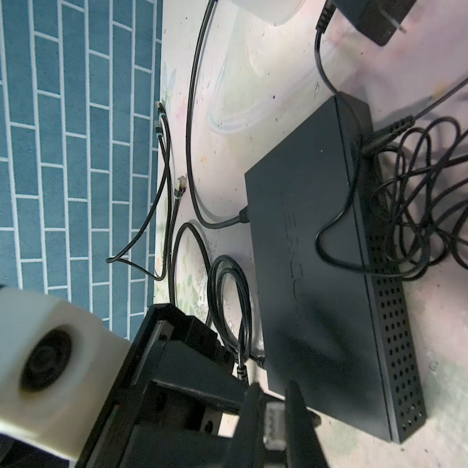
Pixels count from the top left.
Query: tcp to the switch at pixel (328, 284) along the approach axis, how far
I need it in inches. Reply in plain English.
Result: I'd say 2.3 in.
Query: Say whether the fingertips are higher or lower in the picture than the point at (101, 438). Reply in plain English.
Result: In the picture, the fingertips appear higher than the point at (101, 438).
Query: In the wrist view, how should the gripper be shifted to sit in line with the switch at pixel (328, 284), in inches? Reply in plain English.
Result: Adjust 1.3 in right and 0.2 in up.
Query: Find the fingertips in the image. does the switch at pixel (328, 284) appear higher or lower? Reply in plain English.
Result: In the image, the switch at pixel (328, 284) appears higher than the fingertips.
